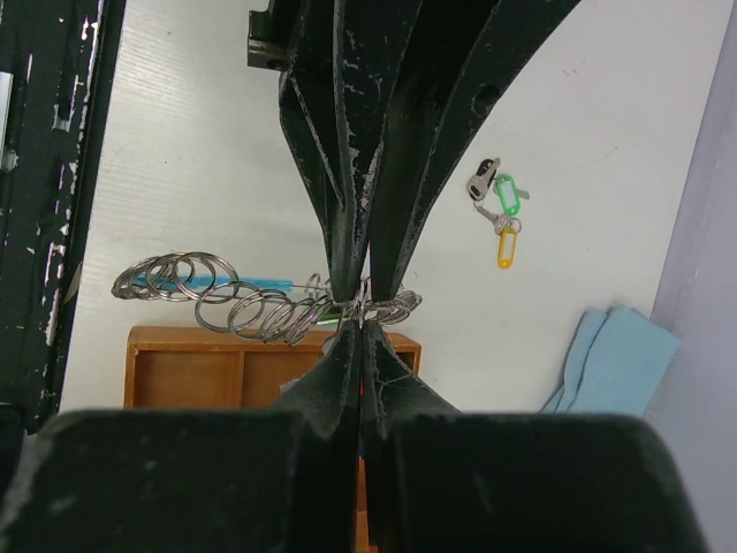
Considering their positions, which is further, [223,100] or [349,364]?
[223,100]

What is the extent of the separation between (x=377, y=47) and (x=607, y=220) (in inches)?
22.23

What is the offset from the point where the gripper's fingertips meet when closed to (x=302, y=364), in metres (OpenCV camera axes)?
(-0.063, 0.069, 0.296)

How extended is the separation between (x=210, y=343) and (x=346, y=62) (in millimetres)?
303

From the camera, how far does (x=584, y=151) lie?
549 mm

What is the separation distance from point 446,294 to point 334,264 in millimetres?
357

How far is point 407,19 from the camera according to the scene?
106 mm

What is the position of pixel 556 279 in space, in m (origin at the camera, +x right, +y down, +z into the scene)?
(0.237, 0.002, 0.563)

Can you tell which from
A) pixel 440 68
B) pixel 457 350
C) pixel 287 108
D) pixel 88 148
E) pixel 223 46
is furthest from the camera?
pixel 457 350

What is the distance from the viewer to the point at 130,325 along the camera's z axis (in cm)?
38.5

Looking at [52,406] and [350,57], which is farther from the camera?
[52,406]

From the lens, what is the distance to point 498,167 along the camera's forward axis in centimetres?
50.0

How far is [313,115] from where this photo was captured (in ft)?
0.49

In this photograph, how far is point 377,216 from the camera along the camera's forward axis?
0.536 ft

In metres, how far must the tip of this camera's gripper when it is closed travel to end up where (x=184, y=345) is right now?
0.26

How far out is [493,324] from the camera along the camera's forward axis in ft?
1.76

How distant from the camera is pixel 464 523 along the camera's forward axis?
30 mm

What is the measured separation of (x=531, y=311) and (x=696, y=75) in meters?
0.40

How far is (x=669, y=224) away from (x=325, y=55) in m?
0.66

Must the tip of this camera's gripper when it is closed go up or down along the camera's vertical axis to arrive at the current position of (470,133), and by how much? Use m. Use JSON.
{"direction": "up", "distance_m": 0.061}

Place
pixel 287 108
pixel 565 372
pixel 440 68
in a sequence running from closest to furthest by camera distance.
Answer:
pixel 440 68
pixel 287 108
pixel 565 372

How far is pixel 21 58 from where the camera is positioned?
327mm

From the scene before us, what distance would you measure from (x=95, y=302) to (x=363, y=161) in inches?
13.18

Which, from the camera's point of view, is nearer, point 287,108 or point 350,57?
point 350,57

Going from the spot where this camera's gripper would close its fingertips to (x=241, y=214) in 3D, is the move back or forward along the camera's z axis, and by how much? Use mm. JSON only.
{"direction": "forward", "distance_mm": 257}

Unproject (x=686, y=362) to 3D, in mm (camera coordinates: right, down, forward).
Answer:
(439, 116, 613)

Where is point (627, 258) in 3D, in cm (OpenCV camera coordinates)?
(35.2, -2.6, 60.7)
